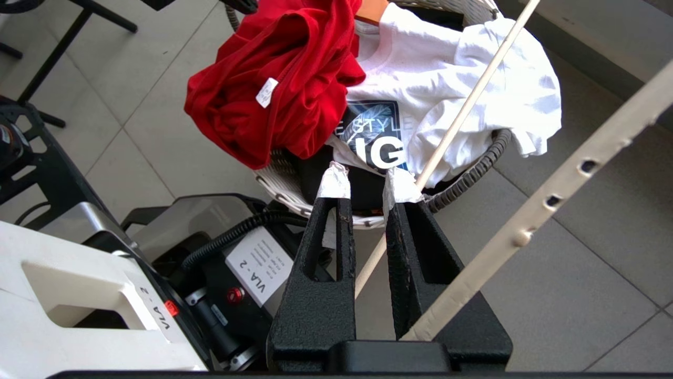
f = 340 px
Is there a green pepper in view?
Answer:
No
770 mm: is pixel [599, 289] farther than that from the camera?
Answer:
No
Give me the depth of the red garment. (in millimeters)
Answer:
I'd say 356 mm.
